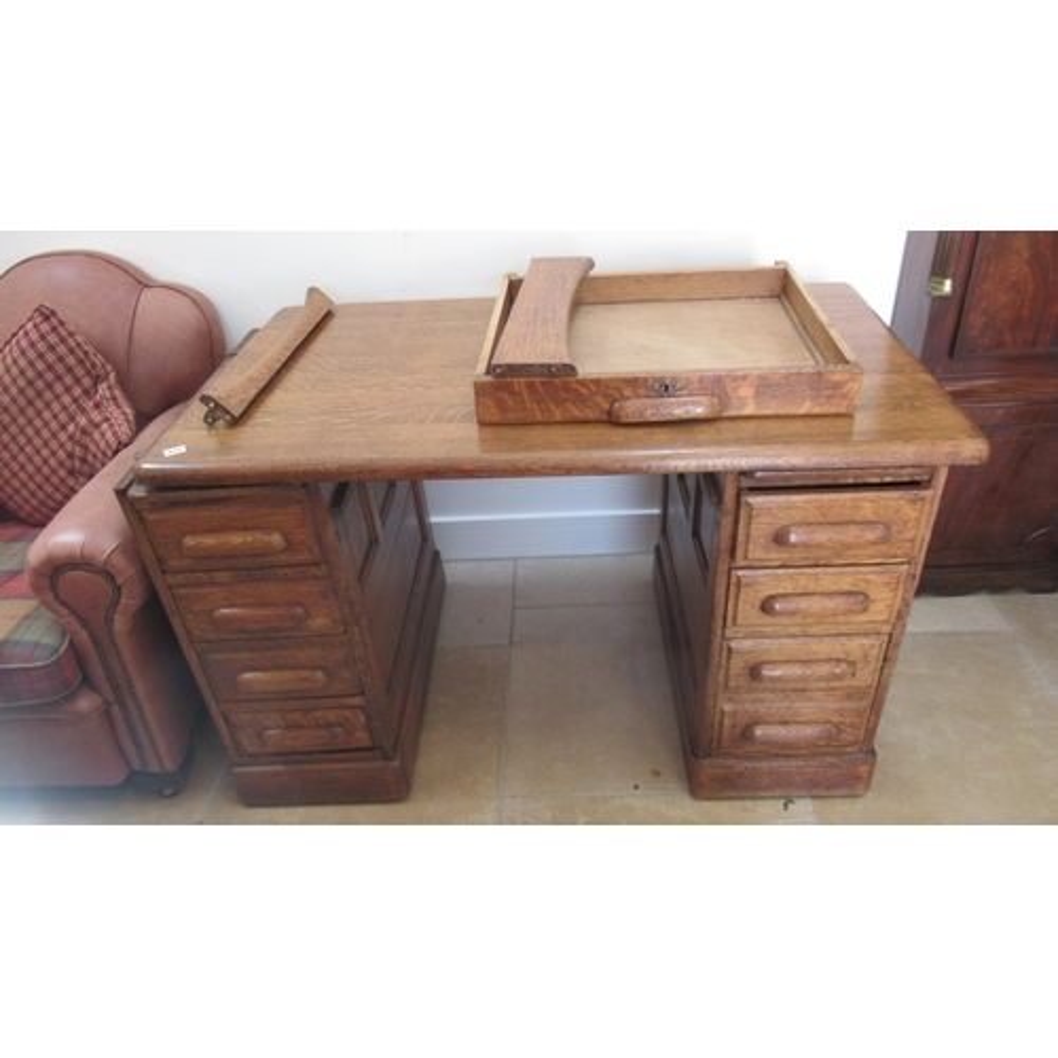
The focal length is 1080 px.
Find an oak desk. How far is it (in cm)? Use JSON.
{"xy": [367, 563], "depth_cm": 194.8}
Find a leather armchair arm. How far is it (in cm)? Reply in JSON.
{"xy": [115, 612], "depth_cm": 185.7}
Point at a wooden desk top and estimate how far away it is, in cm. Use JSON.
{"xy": [436, 430], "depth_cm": 169.7}
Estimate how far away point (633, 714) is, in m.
2.25
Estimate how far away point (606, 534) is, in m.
2.67
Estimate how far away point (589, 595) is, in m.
2.58
